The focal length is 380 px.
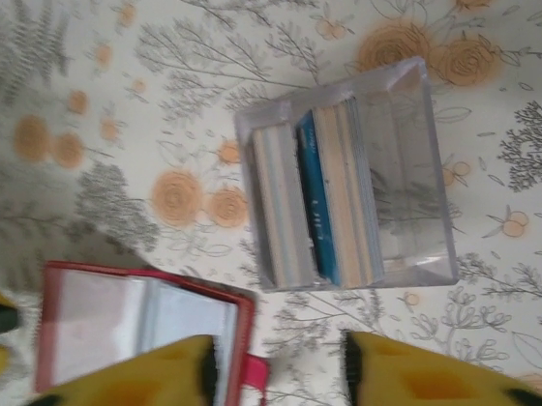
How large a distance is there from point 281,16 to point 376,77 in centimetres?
7.6

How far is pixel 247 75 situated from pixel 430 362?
0.736 feet

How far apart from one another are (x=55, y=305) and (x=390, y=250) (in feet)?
0.77

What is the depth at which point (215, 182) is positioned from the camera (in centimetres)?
26.7

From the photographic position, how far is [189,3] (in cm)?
26.8

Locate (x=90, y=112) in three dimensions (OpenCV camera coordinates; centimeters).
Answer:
(-14.2, -7.1, 29.8)

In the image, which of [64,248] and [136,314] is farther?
[64,248]

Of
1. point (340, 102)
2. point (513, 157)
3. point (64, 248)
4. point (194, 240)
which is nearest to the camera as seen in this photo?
point (340, 102)

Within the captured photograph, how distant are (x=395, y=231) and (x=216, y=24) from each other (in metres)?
0.18

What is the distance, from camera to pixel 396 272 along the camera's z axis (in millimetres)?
232

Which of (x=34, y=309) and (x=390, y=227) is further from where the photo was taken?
(x=34, y=309)

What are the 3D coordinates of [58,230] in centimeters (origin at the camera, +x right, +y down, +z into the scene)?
(-17.5, 2.3, 31.2)

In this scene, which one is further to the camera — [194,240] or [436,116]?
[194,240]

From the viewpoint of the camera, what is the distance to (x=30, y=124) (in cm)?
31.7

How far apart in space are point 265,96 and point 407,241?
0.13 metres

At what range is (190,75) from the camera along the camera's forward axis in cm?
27.0

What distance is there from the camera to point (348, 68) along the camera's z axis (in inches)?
9.30

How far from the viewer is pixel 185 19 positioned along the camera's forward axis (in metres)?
0.27

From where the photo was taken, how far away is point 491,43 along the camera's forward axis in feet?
0.69

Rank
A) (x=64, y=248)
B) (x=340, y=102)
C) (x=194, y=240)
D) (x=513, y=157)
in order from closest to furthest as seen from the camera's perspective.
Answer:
(x=340, y=102)
(x=513, y=157)
(x=194, y=240)
(x=64, y=248)

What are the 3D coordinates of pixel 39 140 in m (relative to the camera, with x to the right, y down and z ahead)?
(-0.193, -0.052, 0.315)

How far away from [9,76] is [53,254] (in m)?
0.16

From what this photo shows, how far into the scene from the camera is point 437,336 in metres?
0.23
